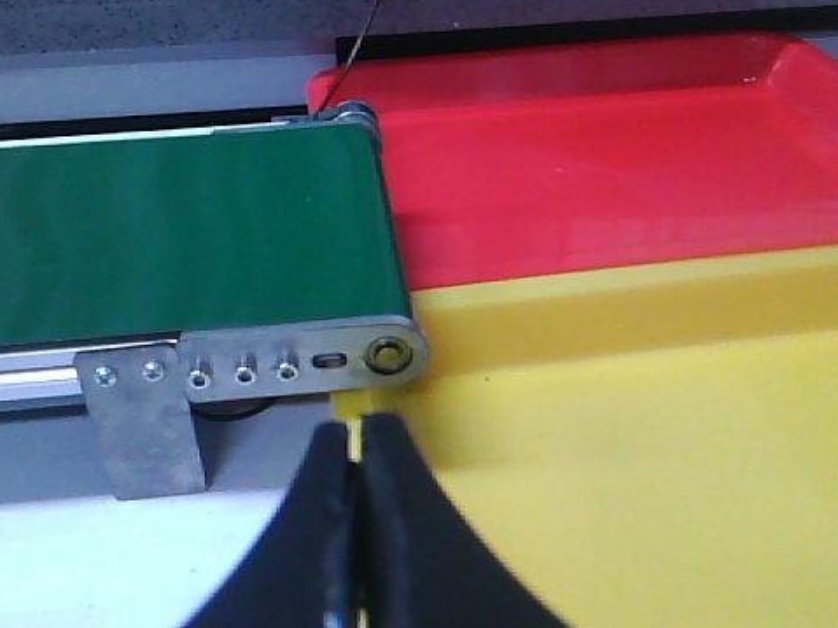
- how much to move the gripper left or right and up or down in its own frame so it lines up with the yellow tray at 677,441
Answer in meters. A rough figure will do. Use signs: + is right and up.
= [0.12, -0.11]
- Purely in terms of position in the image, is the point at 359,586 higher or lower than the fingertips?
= Lower.
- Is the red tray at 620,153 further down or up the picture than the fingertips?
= Up.
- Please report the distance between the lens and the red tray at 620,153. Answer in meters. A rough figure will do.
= 0.52
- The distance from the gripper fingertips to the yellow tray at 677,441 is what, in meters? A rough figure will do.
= 0.24
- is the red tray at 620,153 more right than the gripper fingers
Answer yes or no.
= Yes.
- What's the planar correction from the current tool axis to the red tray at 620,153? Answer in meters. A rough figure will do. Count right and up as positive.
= [0.15, -0.06]
